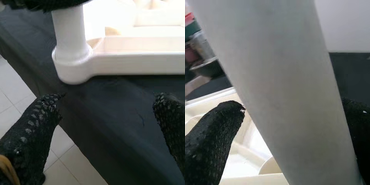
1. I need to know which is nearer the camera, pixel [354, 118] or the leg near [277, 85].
the leg near [277, 85]
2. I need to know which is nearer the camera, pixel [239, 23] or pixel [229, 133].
pixel [239, 23]
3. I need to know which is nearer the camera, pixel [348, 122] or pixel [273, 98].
pixel [273, 98]
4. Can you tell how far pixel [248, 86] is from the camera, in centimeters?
roughly 5.6 cm
